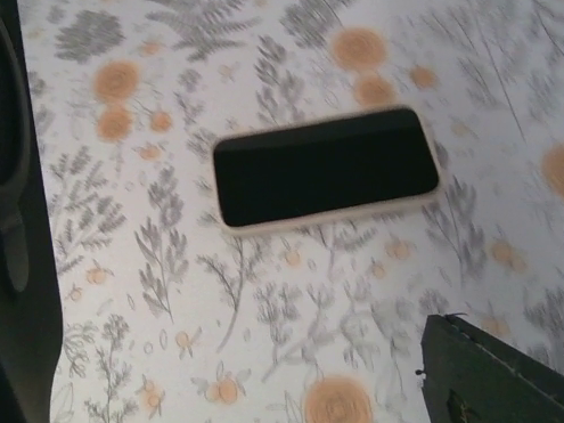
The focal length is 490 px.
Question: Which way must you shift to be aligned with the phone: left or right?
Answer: right

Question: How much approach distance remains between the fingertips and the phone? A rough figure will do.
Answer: 0.23 metres

